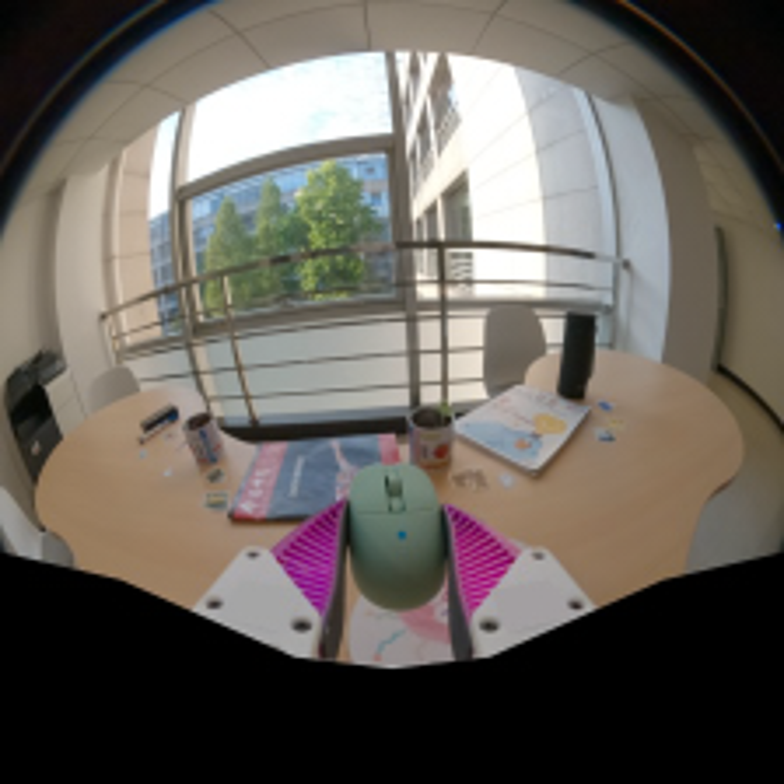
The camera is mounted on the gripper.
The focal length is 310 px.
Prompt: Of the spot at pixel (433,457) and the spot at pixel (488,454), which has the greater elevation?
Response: The spot at pixel (433,457).

